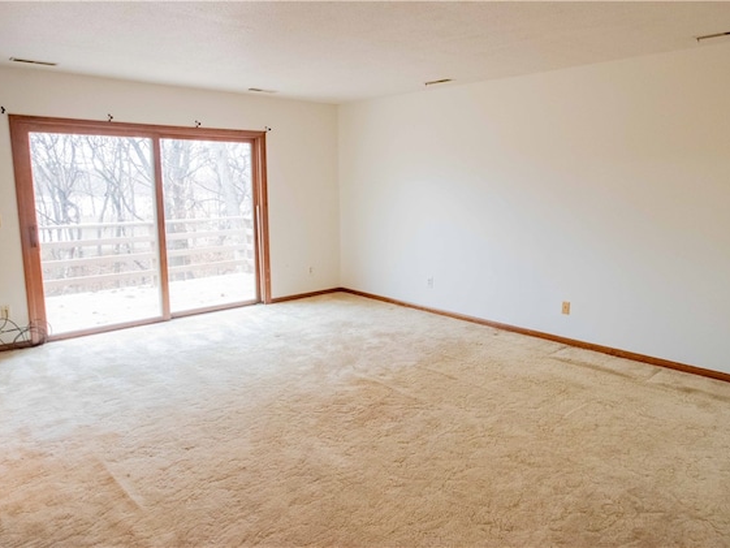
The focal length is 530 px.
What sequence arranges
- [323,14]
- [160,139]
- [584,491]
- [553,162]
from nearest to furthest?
[584,491] → [323,14] → [553,162] → [160,139]

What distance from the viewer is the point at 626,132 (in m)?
3.99

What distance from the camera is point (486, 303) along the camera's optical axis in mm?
5207

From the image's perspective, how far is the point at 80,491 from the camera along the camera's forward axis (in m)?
2.50

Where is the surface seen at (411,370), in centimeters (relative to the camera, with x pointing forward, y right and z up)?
(400, 35, -72)

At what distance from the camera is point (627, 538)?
2089mm

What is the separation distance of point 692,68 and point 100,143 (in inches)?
194

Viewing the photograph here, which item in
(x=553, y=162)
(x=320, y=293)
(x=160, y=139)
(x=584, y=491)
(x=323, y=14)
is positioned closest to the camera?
(x=584, y=491)

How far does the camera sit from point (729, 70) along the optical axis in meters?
3.44

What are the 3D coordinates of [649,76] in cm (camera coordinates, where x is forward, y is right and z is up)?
(381, 207, 144)

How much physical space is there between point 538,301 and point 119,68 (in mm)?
4031

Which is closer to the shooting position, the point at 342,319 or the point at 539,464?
the point at 539,464

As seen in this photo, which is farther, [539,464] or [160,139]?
[160,139]

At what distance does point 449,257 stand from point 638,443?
2.92 m

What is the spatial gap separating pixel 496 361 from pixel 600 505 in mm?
1895

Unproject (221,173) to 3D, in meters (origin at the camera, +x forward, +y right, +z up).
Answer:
(5.93, -1.57, 1.10)

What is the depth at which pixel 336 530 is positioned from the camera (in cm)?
218

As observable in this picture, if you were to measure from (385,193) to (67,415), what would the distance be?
12.8 ft

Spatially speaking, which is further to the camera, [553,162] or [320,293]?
[320,293]

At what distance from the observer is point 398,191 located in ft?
19.5

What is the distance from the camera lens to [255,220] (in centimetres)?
615

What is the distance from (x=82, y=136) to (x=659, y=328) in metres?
5.16

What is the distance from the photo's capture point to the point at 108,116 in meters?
4.89
